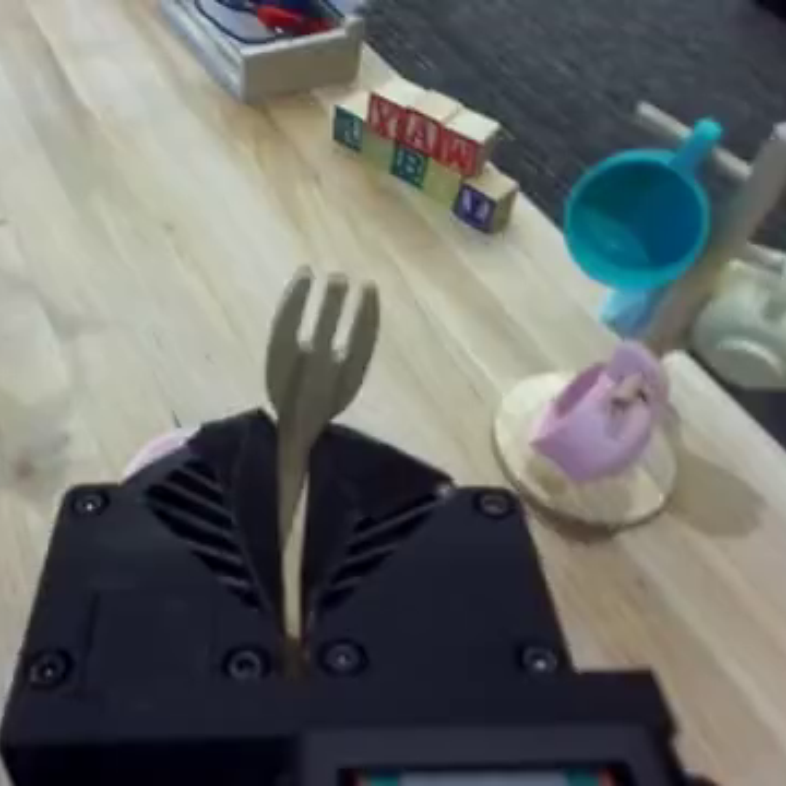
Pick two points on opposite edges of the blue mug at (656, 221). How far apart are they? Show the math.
Actual size ≈ 5.5 cm
Opposite edges: (630, 151), (677, 275)
Size in pixels = √((677 - 630)² + (275 - 151)²) = 133 px
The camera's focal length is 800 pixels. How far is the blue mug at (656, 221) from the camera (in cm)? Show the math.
Distance from the camera = focal length · actual size / size in pixels = 800 · 5.5 / 133 = 33.1 cm
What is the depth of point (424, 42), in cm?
250.6
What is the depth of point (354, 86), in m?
0.68
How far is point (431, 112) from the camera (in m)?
0.56
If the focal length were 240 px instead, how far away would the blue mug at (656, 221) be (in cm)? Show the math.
Distance from the camera = focal length · actual size / size in pixels = 240 · 5.5 / 133 = 9.9 cm
